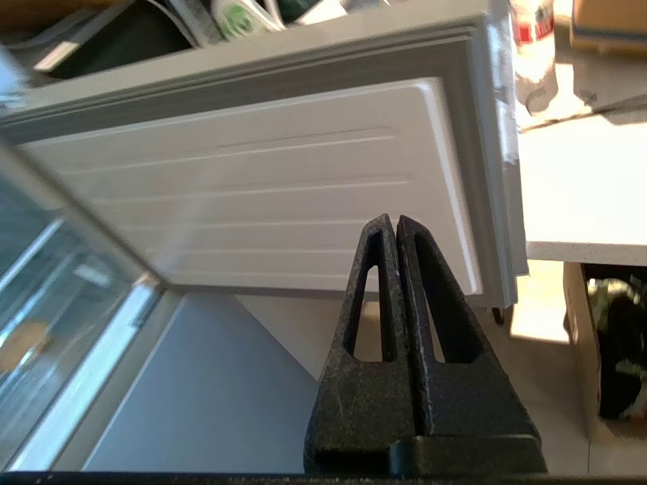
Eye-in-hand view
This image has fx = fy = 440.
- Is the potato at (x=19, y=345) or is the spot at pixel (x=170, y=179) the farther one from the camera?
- the potato at (x=19, y=345)
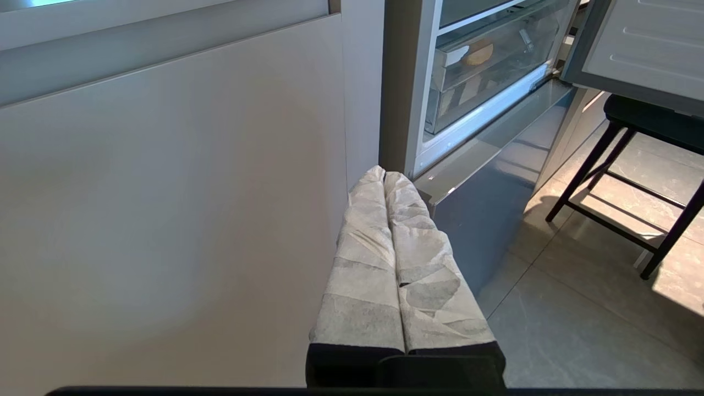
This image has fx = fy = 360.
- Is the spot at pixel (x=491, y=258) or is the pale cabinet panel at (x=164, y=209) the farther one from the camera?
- the spot at pixel (x=491, y=258)
